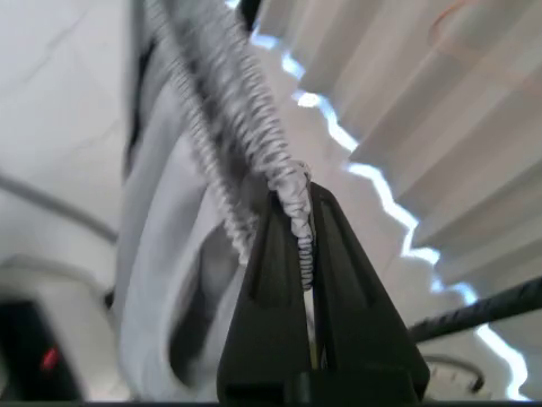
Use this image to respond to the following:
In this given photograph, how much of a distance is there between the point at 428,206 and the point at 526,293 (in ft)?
3.110

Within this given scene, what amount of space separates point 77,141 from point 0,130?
217 millimetres

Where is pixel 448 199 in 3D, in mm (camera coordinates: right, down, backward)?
(632, -14, -1300)

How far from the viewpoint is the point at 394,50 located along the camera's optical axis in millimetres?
1284

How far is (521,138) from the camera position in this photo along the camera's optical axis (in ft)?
3.477

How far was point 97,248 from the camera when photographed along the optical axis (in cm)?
104.3

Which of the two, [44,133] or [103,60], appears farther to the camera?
[103,60]

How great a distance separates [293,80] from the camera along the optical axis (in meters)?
1.710

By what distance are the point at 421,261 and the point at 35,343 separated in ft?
4.137

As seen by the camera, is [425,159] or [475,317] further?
[425,159]

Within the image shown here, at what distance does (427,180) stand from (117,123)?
1.130 m

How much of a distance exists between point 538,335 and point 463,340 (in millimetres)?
224

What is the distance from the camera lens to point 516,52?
100.2cm

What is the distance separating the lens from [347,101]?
5.019 feet

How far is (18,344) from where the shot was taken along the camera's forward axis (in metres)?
0.649

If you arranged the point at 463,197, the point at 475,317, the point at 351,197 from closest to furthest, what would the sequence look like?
the point at 475,317 < the point at 463,197 < the point at 351,197

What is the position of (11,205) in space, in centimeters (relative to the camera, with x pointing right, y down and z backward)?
(-73.0, 0.5, -101.5)

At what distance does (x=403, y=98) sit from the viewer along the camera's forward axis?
4.211 feet

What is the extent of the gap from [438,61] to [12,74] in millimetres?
1416

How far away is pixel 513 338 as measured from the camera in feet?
4.137

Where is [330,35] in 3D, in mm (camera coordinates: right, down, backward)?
(235, -663, -1445)

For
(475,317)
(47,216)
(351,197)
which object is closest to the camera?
(475,317)

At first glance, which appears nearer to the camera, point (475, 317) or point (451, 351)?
point (475, 317)
